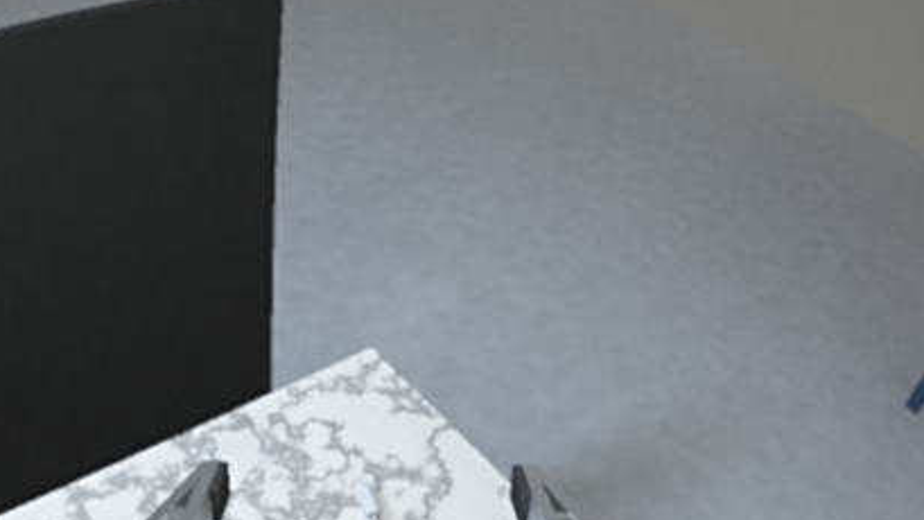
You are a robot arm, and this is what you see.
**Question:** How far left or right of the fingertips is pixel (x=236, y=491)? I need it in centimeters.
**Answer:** left by 9.7

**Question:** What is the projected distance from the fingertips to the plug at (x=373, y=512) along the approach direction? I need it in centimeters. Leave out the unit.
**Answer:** 27.6

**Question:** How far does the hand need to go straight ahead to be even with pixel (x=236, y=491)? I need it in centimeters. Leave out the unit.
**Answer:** 29.0

